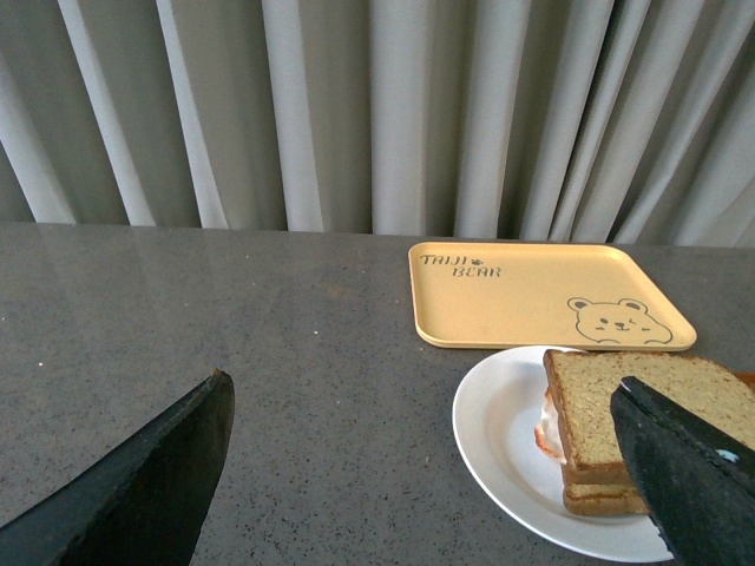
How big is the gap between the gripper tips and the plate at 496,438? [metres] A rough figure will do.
I estimate 0.31 metres.
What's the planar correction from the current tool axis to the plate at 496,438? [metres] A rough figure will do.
You'd move 0.09 metres to the right and 0.22 metres down.
